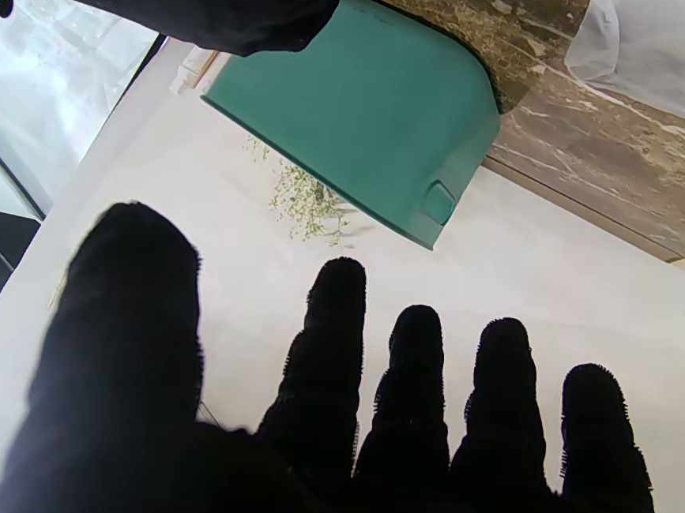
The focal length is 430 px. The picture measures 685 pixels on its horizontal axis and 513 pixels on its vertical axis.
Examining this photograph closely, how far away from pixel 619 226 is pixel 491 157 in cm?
18.5

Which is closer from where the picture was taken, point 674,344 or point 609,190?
point 609,190

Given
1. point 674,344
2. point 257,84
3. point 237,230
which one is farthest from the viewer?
point 237,230

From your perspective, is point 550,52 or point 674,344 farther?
point 674,344

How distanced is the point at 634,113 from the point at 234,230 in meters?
0.738

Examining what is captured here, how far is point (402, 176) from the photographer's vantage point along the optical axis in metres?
0.321

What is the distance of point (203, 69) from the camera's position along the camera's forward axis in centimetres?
104.3

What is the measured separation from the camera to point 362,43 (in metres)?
0.341

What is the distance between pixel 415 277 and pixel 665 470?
399mm

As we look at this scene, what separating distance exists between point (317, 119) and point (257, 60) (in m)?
0.092

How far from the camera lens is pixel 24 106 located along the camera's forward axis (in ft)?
6.670

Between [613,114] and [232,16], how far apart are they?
0.247m

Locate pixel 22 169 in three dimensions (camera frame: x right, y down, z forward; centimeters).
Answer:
(-137.2, -37.5, 195.9)

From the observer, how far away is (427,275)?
0.675 meters

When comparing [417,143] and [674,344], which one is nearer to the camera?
[417,143]

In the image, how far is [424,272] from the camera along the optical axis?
2.224 ft

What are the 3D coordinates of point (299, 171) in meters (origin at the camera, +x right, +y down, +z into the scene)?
(-0.079, -0.163, 0.838)

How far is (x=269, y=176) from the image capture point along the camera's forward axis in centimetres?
86.7

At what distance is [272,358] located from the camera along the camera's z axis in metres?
0.777

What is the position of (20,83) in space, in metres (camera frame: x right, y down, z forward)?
(-1.469, -0.792, 2.082)

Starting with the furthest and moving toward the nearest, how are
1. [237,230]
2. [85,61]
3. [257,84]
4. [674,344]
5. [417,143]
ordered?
[85,61]
[237,230]
[674,344]
[257,84]
[417,143]

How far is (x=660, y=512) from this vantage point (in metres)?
0.464

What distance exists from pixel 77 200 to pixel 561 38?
1.210 m
